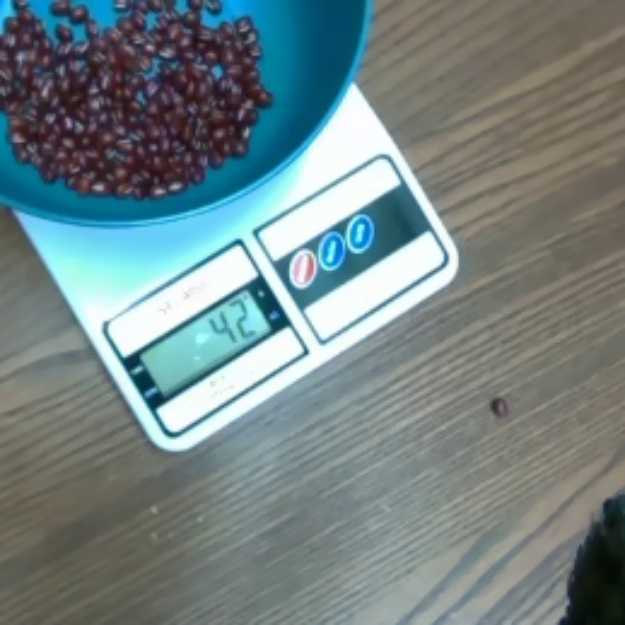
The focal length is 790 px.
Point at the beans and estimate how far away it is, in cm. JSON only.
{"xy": [129, 71], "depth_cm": 31.1}
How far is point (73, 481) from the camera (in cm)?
32.8
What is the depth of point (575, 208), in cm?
35.8
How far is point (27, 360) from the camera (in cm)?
33.4
